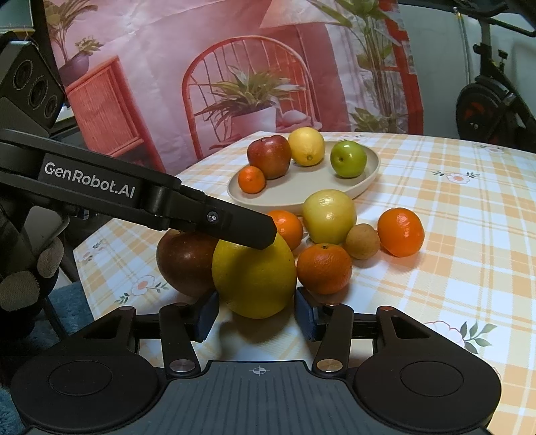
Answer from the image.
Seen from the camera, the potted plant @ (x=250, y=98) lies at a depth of 67.8 cm.
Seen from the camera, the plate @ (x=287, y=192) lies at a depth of 30.4 cm.
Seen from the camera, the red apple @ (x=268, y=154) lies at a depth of 31.2 cm.
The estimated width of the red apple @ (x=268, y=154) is 5.9 cm.
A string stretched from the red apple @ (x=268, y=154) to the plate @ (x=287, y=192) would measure 5.6 cm.
